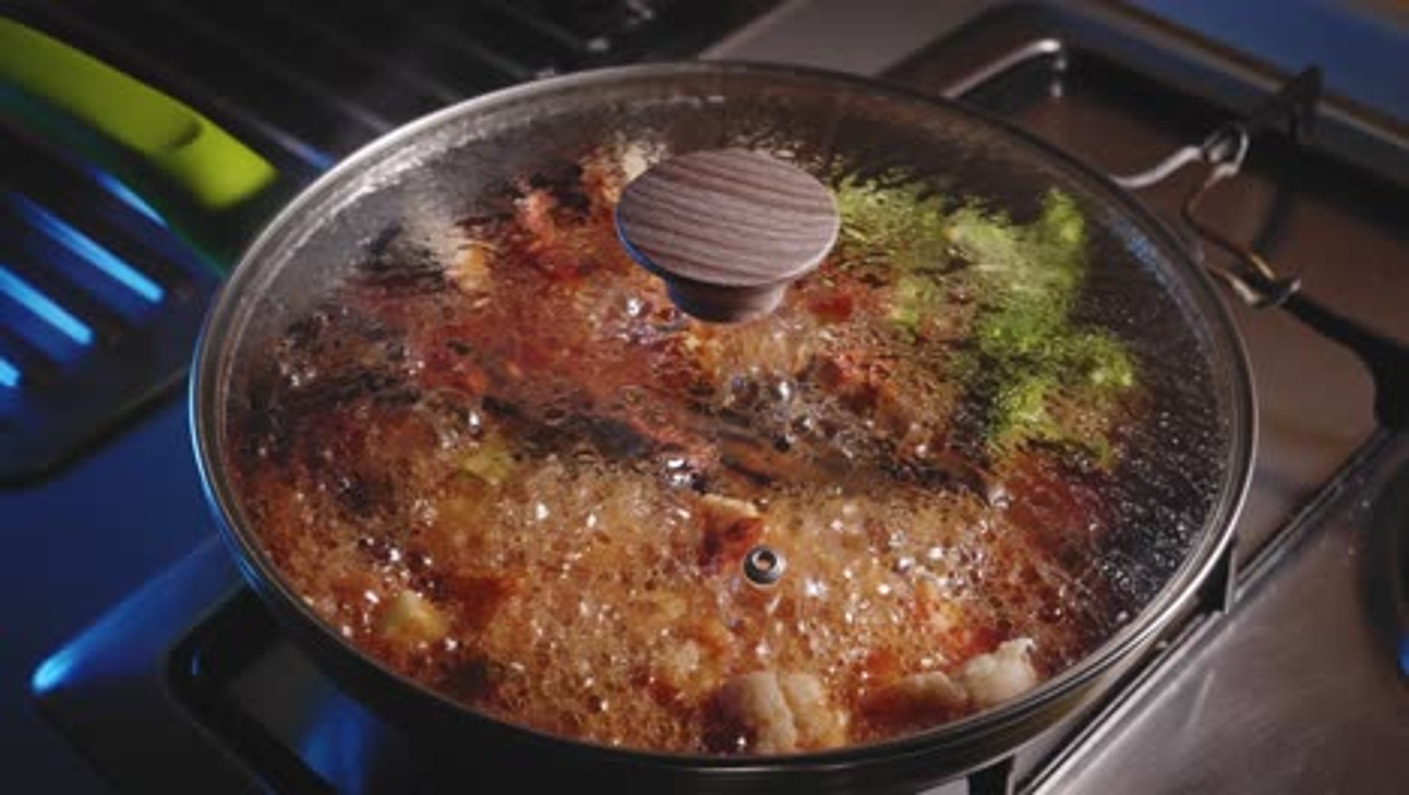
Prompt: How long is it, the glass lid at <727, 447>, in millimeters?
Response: 280 mm

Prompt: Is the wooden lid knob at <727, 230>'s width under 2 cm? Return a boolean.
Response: false

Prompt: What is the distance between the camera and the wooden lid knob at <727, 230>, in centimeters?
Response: 57.5 cm

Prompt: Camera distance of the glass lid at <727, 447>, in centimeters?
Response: 58.5 cm

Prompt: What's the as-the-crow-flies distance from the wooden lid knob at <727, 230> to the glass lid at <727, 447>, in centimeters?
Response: 5.9 cm

